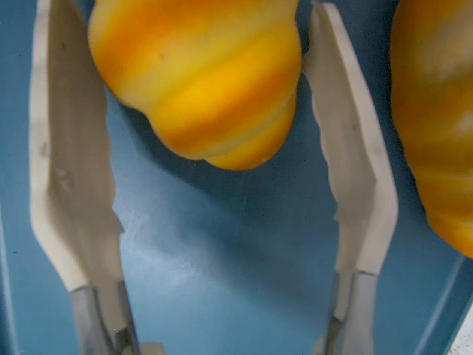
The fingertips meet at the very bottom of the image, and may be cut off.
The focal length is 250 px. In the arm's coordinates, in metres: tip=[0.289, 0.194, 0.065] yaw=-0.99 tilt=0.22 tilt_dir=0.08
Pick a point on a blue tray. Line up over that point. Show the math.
Blue tray: pixel (230, 239)
Going straight down, the gripper lands at: (224, 281)
Error right in the image: about 0.003 m
Error up in the image: about 0.023 m
Image right, in the arm's axes = (cos(yaw), sin(yaw)) = (cos(-0.99), sin(-0.99)) = (0.549, -0.836)
Image up, in the arm's axes = (-sin(yaw), cos(yaw)) = (0.836, 0.549)
Move = error right * image right + error up * image up = 0.003 * (0.549, -0.836) + 0.023 * (0.836, 0.549) = (0.021, 0.010) m
Goal = tip + move = (0.289, 0.194) + (0.021, 0.010) = (0.310, 0.204) m
Length of the move = sqrt(0.021^2 + 0.010^2) = 0.023 m
Lined up before moving (within 0.02 m)? 0.023 >= 0.02, so no
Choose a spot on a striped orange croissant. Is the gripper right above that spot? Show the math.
Striped orange croissant: pixel (198, 56)
Going straight down, the gripper lands at: (224, 281)
Error right in the image: about -0.009 m
Error up in the image: about 0.092 m
Image right, in the arm's axes = (cos(yaw), sin(yaw)) = (cos(-0.99), sin(-0.99)) = (0.549, -0.836)
Image up, in the arm's axes = (-sin(yaw), cos(yaw)) = (0.836, 0.549)
Move = error right * image right + error up * image up = -0.009 * (0.549, -0.836) + 0.092 * (0.836, 0.549) = (0.072, 0.058) m
Goal = tip + move = (0.289, 0.194) + (0.072, 0.058) = (0.361, 0.252) m
Length of the move = sqrt(0.072^2 + 0.058^2) = 0.092 m
Lined up (within 0.02 m)? 0.092 >= 0.02, so no
